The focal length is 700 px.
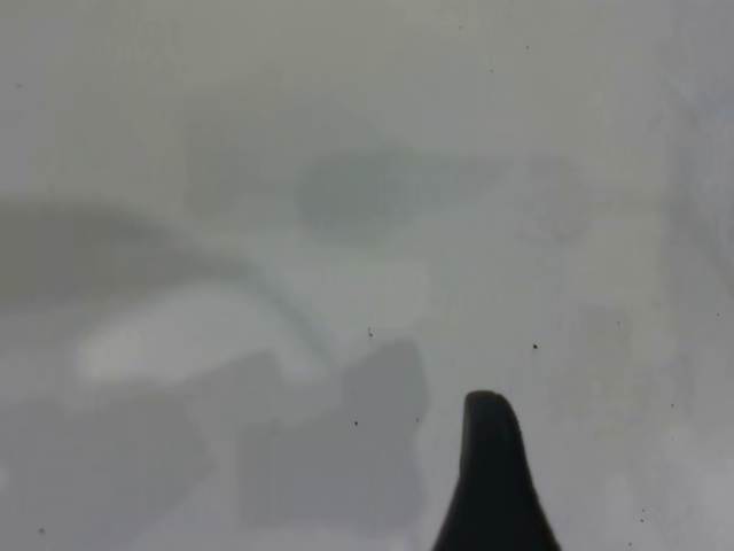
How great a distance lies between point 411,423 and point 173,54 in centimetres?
11.6

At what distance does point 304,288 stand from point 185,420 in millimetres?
45

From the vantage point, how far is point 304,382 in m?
0.19

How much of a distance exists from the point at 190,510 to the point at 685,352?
0.18 m

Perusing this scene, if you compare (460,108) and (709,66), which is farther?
(709,66)

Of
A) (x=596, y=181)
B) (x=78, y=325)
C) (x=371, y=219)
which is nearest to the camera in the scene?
(x=78, y=325)

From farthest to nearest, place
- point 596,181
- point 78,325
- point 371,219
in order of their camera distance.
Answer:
point 596,181
point 371,219
point 78,325

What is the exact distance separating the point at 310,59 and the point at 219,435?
0.332ft

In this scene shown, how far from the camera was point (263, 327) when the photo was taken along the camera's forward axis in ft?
0.59

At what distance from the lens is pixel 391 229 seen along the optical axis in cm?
20.0

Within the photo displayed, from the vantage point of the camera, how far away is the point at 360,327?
19.5 centimetres

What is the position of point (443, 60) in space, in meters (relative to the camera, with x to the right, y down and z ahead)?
(0.020, -0.067, 0.211)

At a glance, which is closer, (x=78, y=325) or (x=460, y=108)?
(x=78, y=325)

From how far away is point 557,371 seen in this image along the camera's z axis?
0.23 metres

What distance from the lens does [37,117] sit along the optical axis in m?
0.16

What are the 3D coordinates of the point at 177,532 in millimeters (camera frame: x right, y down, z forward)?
(-47, 59, 169)

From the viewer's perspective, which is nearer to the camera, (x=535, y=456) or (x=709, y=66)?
(x=535, y=456)

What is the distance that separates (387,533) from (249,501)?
1.65 inches

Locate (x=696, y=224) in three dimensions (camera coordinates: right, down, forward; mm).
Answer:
(120, -22, 265)

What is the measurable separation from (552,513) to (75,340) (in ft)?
0.51

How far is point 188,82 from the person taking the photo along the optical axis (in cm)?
17.3

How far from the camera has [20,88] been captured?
15.4 centimetres

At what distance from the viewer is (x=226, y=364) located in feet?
0.58
